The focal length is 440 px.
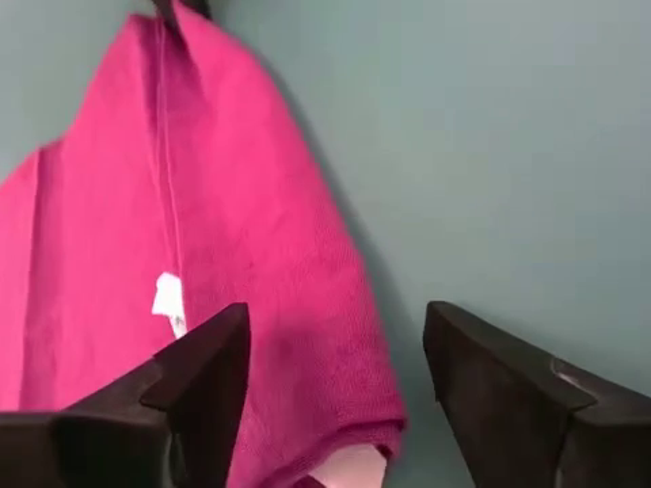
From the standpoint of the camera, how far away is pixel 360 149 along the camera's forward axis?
141 millimetres

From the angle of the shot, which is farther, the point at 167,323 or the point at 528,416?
the point at 167,323

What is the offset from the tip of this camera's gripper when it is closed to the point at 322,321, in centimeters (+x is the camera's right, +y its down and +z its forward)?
(-0.4, 0.2, 1.5)

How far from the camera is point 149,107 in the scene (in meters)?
0.180

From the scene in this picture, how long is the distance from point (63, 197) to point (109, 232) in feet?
0.158

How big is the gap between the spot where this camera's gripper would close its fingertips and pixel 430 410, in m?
0.032

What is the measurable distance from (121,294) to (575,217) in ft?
0.519

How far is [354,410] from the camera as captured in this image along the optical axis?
113 mm

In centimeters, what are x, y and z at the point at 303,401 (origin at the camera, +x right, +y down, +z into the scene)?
(-0.6, 4.4, 12.0)

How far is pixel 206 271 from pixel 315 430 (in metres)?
0.061

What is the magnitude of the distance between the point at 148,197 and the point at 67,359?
82 millimetres

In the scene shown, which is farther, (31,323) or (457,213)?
(31,323)

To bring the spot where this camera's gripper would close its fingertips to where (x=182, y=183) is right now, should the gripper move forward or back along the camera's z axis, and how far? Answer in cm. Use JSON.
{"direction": "forward", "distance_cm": 4.8}

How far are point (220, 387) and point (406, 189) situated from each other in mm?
79

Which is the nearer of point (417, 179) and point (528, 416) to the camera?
point (528, 416)

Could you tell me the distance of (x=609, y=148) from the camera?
0.351 ft

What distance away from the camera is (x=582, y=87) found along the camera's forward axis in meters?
0.113

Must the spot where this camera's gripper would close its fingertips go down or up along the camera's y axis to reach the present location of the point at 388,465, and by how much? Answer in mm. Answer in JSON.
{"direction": "down", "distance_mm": 37}

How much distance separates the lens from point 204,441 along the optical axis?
71 mm

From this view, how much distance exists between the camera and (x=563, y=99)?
0.376 ft

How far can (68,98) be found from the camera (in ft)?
0.782

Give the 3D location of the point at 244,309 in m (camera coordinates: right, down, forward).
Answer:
(-0.019, 0.015, 0.101)

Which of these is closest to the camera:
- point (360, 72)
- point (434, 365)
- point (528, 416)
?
point (528, 416)

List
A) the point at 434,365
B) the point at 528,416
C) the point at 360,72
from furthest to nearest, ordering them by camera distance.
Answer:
the point at 360,72 > the point at 434,365 > the point at 528,416

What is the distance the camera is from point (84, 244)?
0.194 m

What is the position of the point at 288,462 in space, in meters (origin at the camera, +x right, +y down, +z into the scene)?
(-0.010, 0.059, 0.117)

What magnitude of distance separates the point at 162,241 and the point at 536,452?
0.455ft
